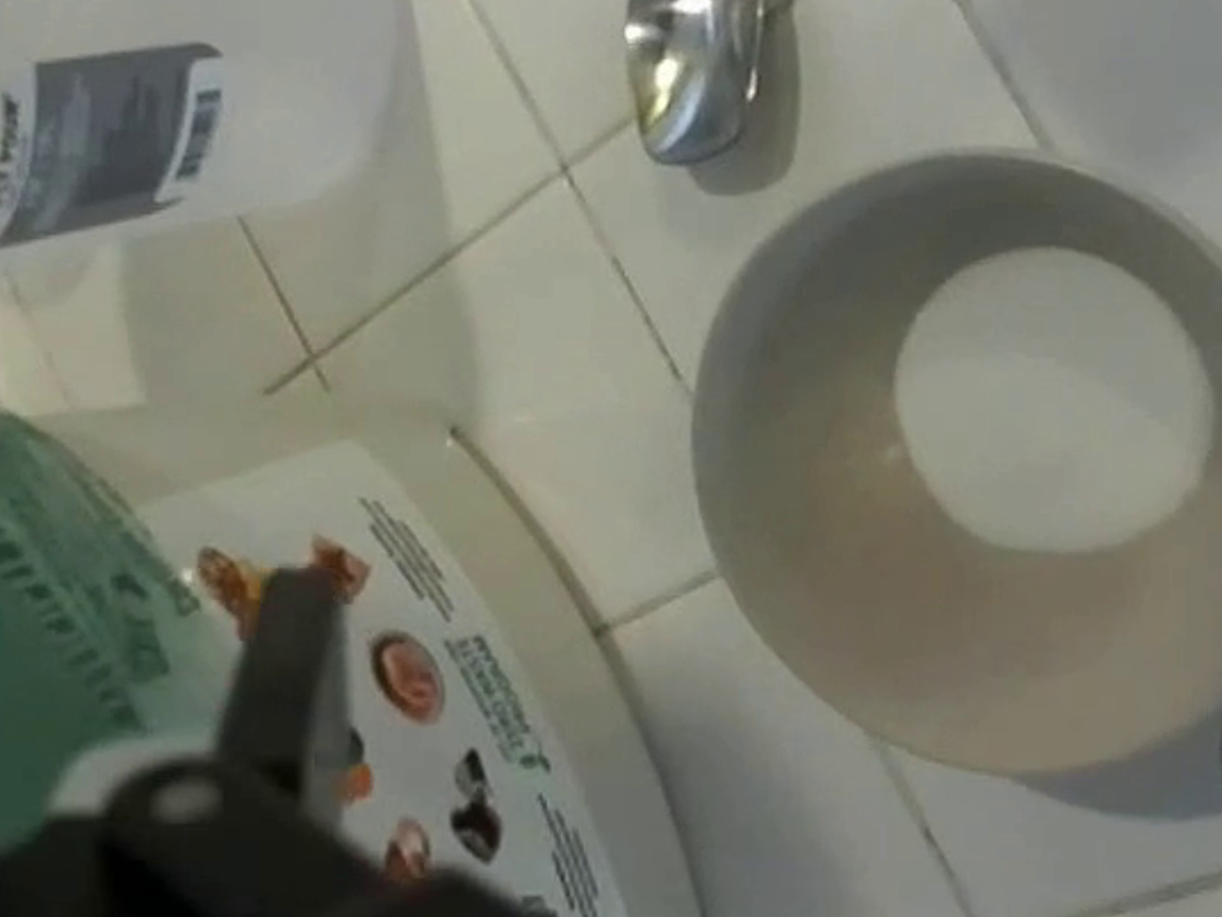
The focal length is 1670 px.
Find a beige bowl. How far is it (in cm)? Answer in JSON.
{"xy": [1020, 660], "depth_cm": 37.8}
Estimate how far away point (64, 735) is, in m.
0.300
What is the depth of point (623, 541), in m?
0.457
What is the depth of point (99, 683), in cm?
31.0
